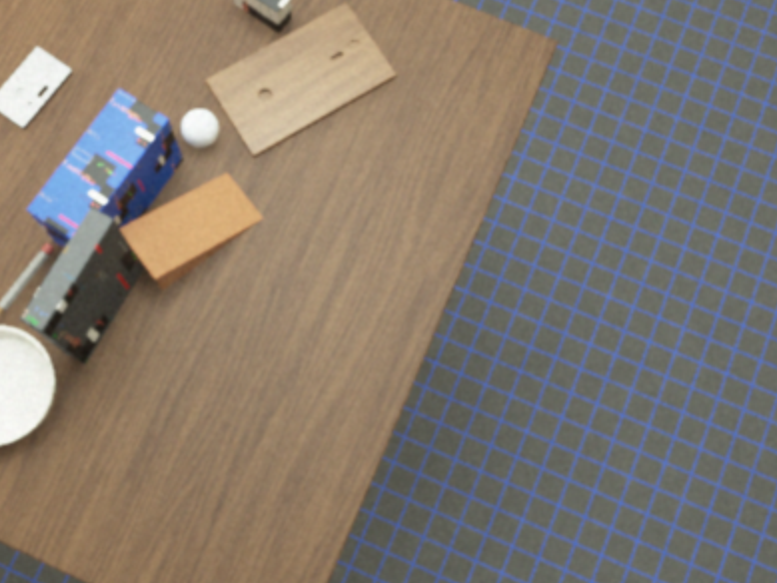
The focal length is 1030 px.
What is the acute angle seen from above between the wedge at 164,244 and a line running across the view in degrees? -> 38
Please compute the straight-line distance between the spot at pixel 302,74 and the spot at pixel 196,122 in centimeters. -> 13.5
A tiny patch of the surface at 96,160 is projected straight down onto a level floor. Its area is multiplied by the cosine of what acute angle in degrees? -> 0
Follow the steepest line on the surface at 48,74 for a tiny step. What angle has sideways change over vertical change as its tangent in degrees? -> 88
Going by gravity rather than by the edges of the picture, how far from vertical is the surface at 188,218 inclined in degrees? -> 69
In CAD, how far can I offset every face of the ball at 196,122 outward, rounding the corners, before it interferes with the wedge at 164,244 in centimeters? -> 3.6
